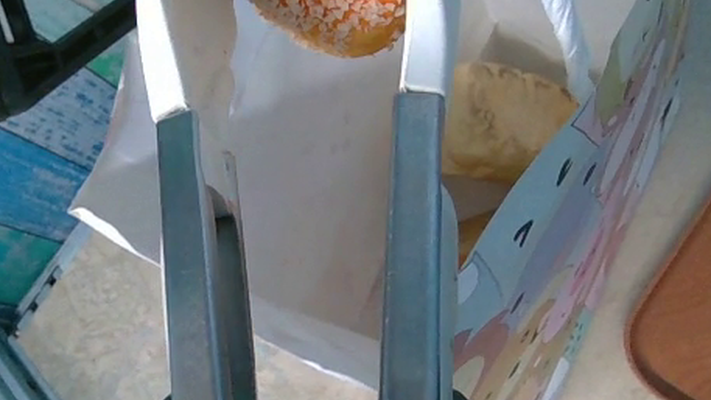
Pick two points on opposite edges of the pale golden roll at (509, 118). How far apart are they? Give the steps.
Physical size ≈ 5.6 cm
Edge pixels: (502, 180), (516, 71)
Apparent size = √((516 − 502)² + (180 − 71)²) = 110 px
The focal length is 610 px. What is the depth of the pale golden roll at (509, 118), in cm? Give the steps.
Distance = focal length × physical size ÷ apparent size = 610 × 5.6 ÷ 110 = 31.1 cm
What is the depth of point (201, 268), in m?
0.087
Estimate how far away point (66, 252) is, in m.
0.592
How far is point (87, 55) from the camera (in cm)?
16.7
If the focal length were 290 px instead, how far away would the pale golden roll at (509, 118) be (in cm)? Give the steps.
Distance = focal length × physical size ÷ apparent size = 290 × 5.6 ÷ 110 = 14.8 cm
